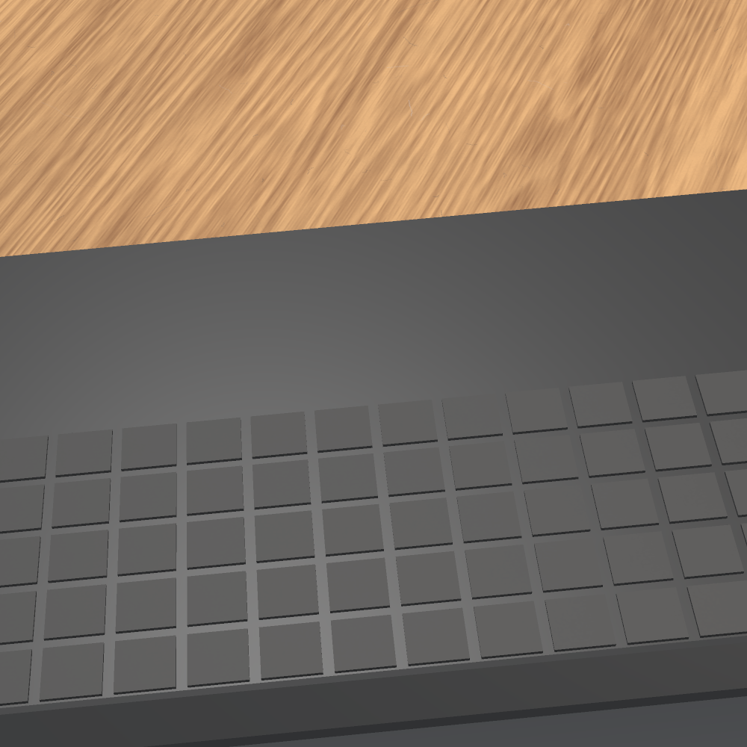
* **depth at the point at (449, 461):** 46.9 centimetres.
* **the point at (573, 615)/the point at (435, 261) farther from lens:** The point at (435, 261).
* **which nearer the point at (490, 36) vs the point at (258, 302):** The point at (258, 302).
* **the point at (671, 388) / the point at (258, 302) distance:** 13.3 centimetres.
